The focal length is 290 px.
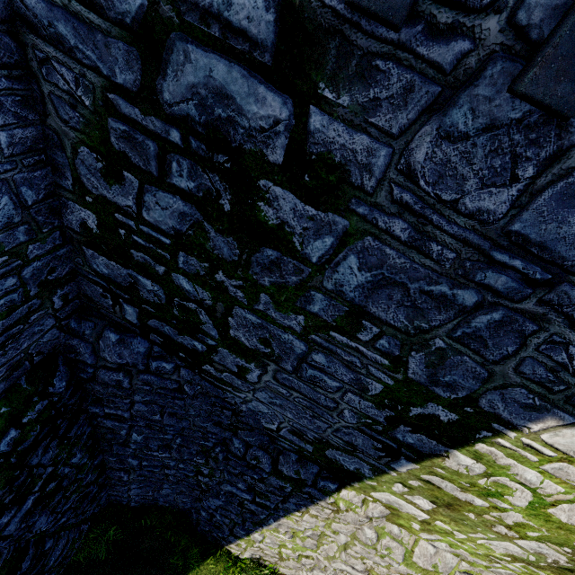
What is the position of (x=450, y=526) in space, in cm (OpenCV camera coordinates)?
(304, 447, 537)

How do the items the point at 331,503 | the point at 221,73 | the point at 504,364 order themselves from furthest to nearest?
the point at 331,503
the point at 504,364
the point at 221,73

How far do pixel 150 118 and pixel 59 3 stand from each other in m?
0.92

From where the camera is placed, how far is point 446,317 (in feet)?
8.71

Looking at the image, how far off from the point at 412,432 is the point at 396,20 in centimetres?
433

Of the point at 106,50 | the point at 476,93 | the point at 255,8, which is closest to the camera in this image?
the point at 476,93

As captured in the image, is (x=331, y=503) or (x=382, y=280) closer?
(x=382, y=280)

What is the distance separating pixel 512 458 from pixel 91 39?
19.9 feet

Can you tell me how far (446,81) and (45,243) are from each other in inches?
179

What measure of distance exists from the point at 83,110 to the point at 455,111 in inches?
122

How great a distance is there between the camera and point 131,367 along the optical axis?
202 inches

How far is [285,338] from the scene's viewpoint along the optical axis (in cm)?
366

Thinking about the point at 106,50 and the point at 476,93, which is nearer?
the point at 476,93

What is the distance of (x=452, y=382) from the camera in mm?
3123

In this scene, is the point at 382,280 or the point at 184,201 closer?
the point at 382,280

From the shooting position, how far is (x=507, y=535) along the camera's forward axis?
4816 millimetres

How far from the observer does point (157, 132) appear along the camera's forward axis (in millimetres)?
2525

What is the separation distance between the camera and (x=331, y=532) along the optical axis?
6.88 m

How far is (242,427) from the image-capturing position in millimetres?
5703

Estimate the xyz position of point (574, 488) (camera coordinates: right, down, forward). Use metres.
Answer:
(3.48, 2.44, 3.49)

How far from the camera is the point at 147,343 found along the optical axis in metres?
5.00

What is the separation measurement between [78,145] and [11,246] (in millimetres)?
1469

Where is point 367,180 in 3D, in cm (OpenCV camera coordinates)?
(60, -81, 217)
